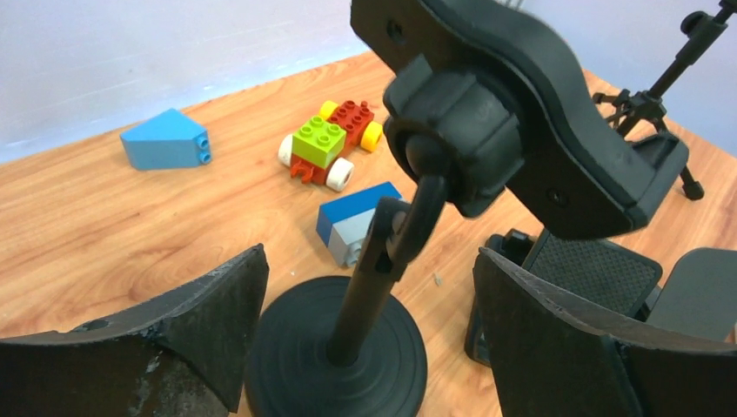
please estimate depth for pixel (194,255)
a. 16.3 inches
b. 10.4 inches
c. 6.7 inches
Answer:
b. 10.4 inches
I'd like the distance from the camera to pixel (164,252).
a. 5.2 inches
b. 10.3 inches
Answer:
b. 10.3 inches
How far do you reckon pixel (593,137) is from pixel (614,234)?
Answer:
0.9 inches
Which sits closer to the camera, pixel (132,281) or pixel (480,256), in this frame?
a. pixel (132,281)
b. pixel (480,256)
Answer:
b. pixel (480,256)
Based on this photo, what's the distance between pixel (194,255) and pixel (164,252)?
a. 3.1 inches
b. 0.8 inches
c. 0.4 inches
d. 1.6 inches
Answer:
b. 0.8 inches
